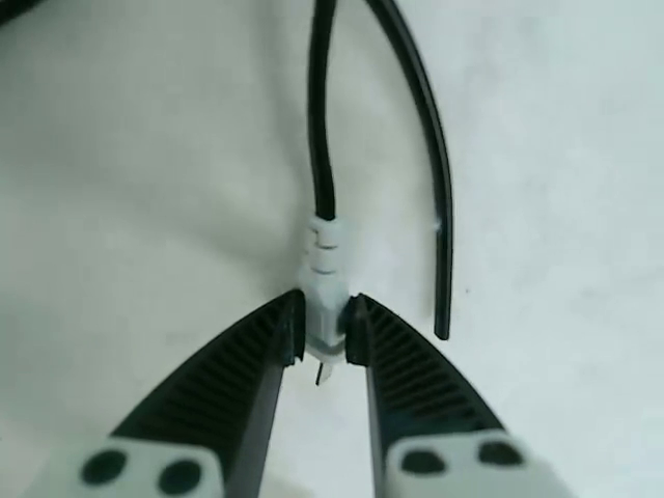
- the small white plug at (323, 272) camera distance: 0.120 m
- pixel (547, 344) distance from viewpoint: 0.139 m
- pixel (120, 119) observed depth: 0.101 m
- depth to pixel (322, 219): 0.112 m
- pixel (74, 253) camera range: 0.125 m
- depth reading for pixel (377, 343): 0.108 m
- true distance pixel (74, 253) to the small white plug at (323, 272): 0.067 m
